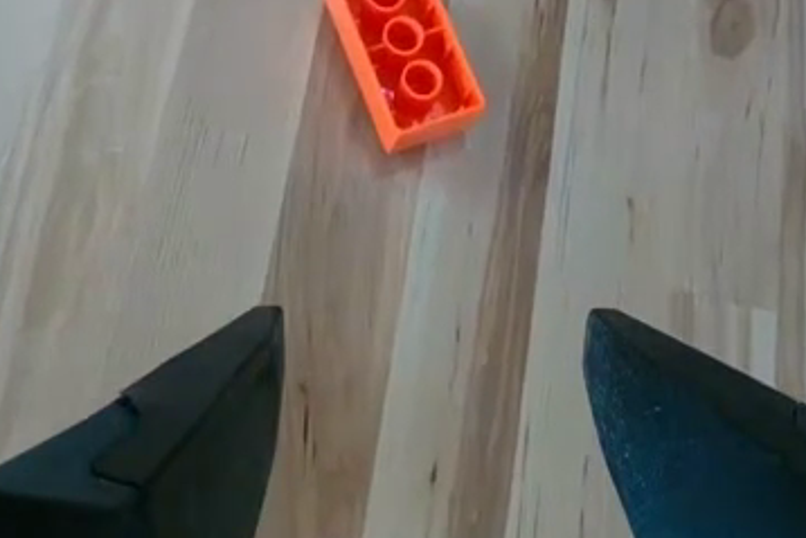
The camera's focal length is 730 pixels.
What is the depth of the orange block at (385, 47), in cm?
24.1
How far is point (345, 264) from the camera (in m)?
0.240
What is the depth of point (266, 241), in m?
0.238
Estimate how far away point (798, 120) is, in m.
0.273
